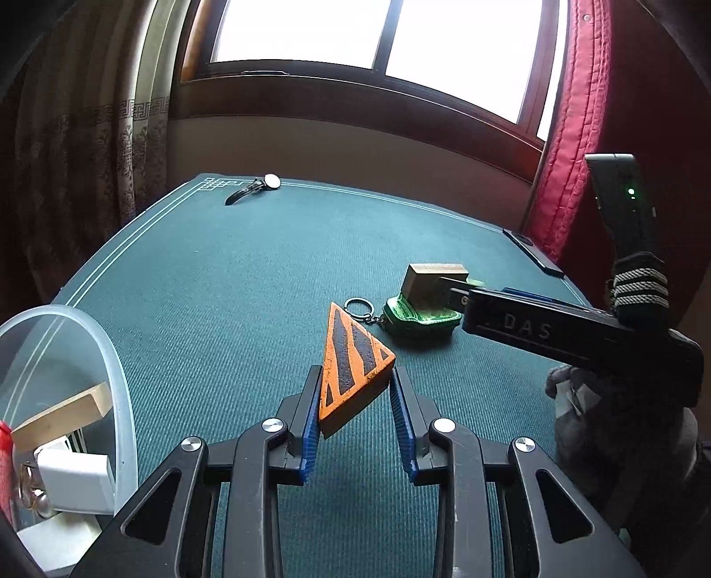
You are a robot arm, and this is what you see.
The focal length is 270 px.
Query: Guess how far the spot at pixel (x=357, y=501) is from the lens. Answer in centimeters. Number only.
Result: 11.4
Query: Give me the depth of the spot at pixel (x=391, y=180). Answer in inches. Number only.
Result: 25.8
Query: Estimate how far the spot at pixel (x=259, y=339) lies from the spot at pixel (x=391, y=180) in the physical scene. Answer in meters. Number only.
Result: 0.602
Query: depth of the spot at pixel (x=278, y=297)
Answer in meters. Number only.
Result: 0.223
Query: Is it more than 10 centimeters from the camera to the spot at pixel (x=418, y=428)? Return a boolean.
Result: false
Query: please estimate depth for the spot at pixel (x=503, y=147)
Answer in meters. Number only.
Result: 0.589
